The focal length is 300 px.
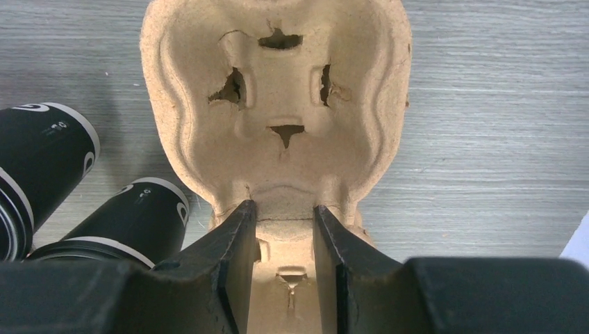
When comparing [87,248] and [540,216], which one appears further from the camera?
[540,216]

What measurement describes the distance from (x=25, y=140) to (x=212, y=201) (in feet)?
0.421

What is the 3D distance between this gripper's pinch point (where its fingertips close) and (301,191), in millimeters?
12

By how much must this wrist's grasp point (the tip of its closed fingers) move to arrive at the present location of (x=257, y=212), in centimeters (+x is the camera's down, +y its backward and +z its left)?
(0.3, -0.2, 1.4)

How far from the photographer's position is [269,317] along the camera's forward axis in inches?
6.14

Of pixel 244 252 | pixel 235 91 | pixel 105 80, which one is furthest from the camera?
pixel 105 80

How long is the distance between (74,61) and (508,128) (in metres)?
0.346

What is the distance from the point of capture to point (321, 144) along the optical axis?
16.3 cm

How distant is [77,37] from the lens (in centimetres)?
21.0

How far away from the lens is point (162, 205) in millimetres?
233

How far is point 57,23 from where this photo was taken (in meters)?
0.205

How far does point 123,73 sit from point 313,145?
16.0cm

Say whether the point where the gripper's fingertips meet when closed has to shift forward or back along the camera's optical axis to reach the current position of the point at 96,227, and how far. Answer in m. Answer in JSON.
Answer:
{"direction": "forward", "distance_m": 0.041}

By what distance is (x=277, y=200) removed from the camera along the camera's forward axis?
0.495 feet

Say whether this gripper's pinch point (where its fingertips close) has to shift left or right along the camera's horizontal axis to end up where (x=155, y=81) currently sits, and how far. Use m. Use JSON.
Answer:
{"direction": "left", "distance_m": 0.051}

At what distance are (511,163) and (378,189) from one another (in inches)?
4.72

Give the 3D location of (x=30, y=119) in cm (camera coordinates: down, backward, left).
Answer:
(-3.4, -19.4, 17.0)

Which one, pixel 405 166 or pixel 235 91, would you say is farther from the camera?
pixel 405 166

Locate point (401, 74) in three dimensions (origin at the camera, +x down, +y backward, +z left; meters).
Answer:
(-0.038, -0.117, -0.043)

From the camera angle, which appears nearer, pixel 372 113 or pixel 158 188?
pixel 372 113

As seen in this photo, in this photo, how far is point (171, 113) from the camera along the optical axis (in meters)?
0.128

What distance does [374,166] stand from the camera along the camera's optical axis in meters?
0.136

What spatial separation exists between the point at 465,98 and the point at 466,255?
17.5 cm

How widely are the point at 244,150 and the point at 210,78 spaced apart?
4.0cm

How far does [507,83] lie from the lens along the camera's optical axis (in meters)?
0.232

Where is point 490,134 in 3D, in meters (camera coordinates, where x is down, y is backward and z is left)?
(-0.031, -0.252, -0.169)

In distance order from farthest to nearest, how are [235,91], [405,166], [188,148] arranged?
[405,166] > [235,91] > [188,148]
